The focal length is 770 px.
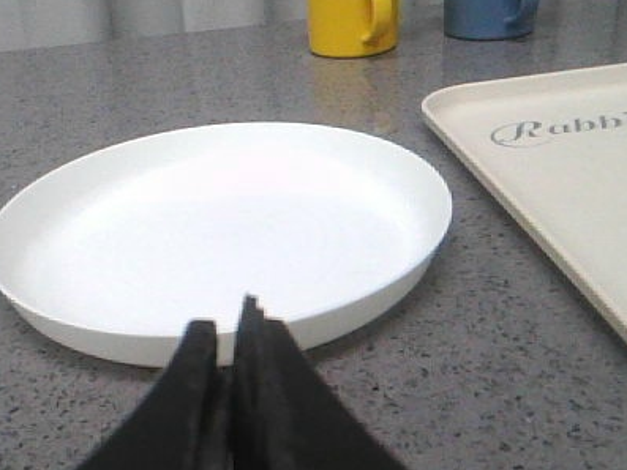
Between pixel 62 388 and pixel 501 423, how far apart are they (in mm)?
132

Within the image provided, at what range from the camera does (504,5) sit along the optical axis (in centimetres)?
56.9

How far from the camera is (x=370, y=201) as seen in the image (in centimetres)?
34.6

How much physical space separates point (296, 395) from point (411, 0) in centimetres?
67.6

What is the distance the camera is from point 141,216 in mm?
353

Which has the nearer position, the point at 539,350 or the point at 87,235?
the point at 539,350

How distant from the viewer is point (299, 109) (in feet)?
1.57

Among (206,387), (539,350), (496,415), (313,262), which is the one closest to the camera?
(206,387)

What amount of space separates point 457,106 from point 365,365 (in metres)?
0.24

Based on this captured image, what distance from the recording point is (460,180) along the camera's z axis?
1.205 ft

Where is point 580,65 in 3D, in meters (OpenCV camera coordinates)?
(0.169, -0.109, 0.512)

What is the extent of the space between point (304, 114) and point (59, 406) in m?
0.28

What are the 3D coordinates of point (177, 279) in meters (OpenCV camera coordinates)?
(-0.053, 0.018, 0.299)

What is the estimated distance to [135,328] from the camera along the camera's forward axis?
0.27 meters

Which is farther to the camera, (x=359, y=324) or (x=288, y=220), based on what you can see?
(x=288, y=220)

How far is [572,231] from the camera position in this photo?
12.22 inches

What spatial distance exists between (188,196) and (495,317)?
0.539ft

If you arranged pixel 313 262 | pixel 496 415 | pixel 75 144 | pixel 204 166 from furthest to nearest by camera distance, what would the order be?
1. pixel 75 144
2. pixel 204 166
3. pixel 313 262
4. pixel 496 415

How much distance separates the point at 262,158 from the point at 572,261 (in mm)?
169

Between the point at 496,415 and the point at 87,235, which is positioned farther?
the point at 87,235

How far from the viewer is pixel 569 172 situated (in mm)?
358

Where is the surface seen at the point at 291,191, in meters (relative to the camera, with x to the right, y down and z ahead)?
(-0.010, -0.021, 0.365)

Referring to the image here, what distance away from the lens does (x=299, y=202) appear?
355mm
